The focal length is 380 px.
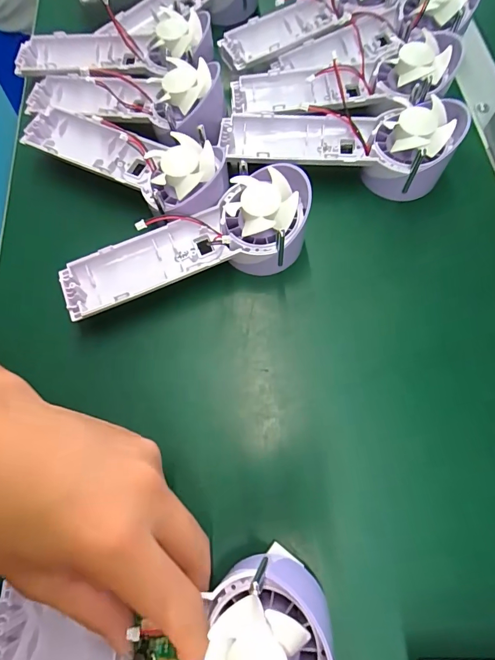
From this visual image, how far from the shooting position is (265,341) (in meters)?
0.264

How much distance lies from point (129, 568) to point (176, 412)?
4.43 inches

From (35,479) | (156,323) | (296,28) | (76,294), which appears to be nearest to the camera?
(35,479)

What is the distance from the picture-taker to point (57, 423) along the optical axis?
0.606ft

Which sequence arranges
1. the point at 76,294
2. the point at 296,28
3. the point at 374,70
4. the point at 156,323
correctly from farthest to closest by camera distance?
the point at 296,28
the point at 374,70
the point at 156,323
the point at 76,294

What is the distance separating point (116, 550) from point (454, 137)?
0.312 meters

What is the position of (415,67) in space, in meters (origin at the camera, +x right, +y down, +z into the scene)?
(0.126, -0.197, 0.288)

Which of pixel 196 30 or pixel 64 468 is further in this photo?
pixel 196 30

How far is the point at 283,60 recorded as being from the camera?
33.8 centimetres

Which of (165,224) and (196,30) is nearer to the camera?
(165,224)

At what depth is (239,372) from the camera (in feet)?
0.846

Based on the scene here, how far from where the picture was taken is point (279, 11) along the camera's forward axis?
13.50 inches

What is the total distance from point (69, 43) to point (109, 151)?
13.2 cm

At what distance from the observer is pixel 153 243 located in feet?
0.874

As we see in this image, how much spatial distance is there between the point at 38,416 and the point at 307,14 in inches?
15.72

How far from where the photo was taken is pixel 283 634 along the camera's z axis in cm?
16.5

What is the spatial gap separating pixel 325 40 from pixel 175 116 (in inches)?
6.38

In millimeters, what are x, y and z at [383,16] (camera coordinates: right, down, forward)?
(119, -275, 337)

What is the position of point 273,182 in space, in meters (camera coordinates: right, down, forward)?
(0.017, -0.099, 0.257)

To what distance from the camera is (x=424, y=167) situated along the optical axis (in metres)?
0.269

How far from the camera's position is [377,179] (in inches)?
11.28

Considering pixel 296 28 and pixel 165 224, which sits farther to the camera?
pixel 296 28

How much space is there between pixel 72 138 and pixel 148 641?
1.130 ft
